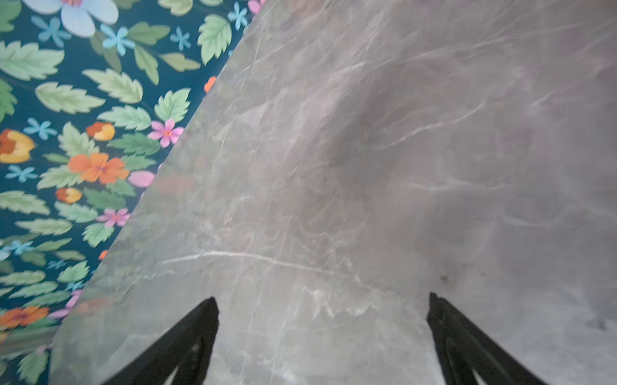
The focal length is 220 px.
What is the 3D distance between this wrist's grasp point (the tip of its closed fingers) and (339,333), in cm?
10.9

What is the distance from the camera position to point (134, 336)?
14.21 inches

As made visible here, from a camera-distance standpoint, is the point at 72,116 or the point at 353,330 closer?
the point at 353,330

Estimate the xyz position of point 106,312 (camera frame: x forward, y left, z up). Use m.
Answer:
(0.442, 0.445, -0.243)

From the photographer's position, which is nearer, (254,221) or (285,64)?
(254,221)

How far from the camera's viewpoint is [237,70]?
357mm

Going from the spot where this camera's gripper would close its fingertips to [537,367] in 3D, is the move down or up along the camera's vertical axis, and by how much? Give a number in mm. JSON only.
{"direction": "down", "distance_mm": 44}

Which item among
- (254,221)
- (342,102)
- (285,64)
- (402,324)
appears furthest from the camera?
(285,64)

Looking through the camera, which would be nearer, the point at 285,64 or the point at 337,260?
the point at 337,260

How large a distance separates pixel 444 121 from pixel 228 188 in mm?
271

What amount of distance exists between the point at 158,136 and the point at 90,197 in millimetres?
189

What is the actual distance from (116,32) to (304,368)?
1.581 ft

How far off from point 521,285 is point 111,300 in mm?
657

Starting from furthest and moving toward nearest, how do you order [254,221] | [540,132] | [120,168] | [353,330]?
1. [120,168]
2. [254,221]
3. [353,330]
4. [540,132]

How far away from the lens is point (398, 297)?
162 millimetres

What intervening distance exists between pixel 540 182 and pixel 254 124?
0.970 ft

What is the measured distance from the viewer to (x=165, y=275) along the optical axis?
1.143 feet

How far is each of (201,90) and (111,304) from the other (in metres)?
0.445

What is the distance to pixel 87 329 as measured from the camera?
0.477m

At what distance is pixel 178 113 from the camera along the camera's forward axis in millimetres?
429

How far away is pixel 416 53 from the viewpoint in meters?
0.195

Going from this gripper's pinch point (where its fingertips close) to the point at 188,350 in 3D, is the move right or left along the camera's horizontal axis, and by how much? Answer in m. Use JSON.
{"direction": "left", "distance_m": 0.046}

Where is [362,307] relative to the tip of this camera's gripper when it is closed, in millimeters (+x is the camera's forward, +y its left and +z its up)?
(81, -33, -42)

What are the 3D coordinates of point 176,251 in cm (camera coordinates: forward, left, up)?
(34.4, 23.4, -9.9)

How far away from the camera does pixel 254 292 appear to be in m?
0.241

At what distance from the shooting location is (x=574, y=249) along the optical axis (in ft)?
0.394

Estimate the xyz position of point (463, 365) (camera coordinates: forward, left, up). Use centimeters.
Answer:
(6.9, -4.4, -5.4)
